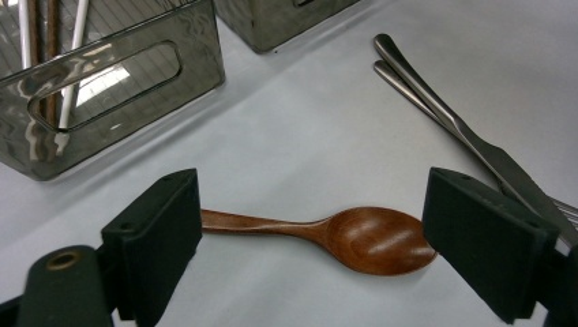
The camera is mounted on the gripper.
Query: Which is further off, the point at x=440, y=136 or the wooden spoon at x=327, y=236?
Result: the point at x=440, y=136
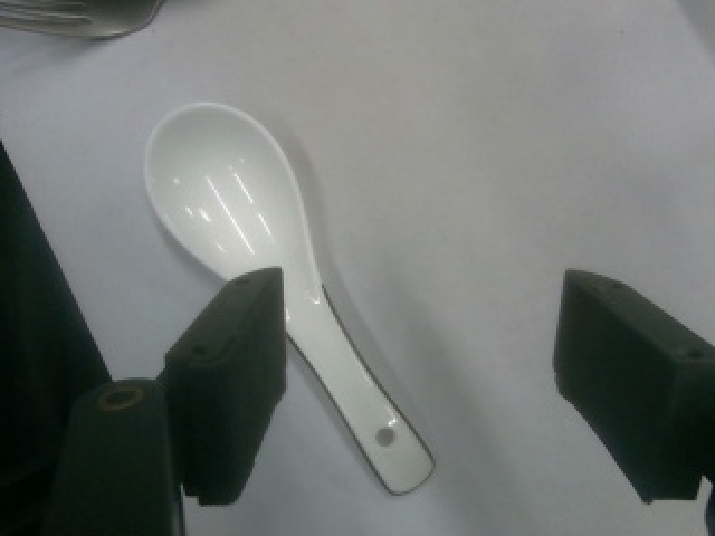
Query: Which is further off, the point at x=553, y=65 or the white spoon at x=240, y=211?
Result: the point at x=553, y=65
